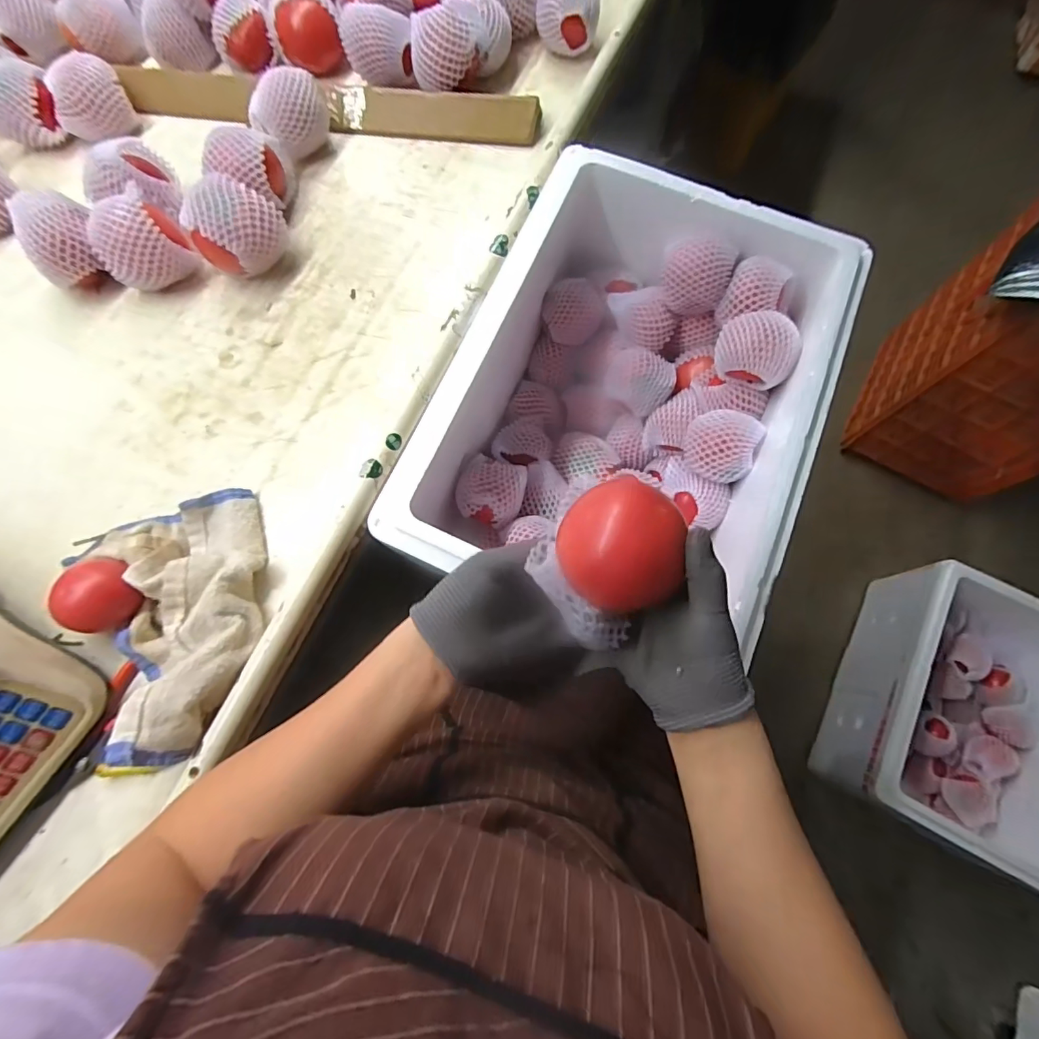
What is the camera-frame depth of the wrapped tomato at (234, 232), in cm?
53.1
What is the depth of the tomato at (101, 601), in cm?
42.5
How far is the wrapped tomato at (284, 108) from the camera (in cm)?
57.6
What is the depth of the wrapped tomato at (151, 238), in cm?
52.1
